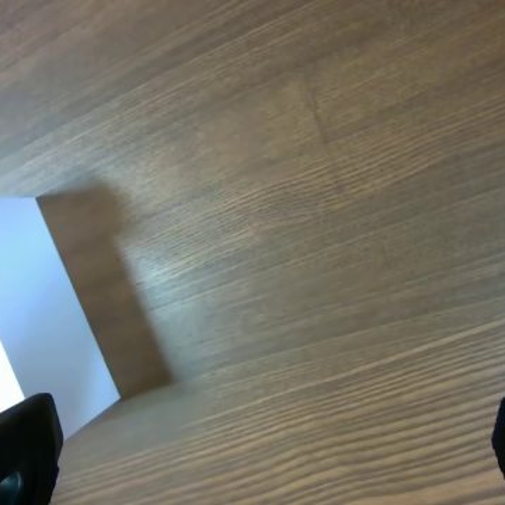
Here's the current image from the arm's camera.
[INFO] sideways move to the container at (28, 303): Left by 0.197 metres.
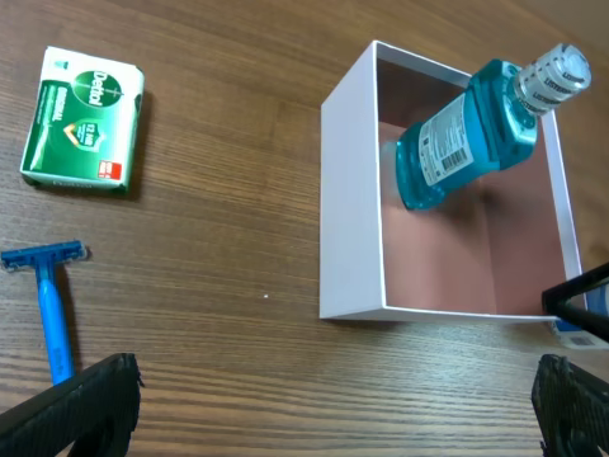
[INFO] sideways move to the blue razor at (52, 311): Left by 0.161 metres.
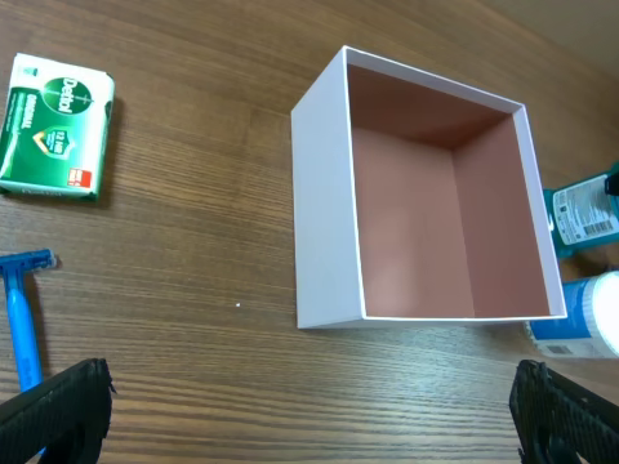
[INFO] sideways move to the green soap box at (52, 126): Left by 0.159 metres.
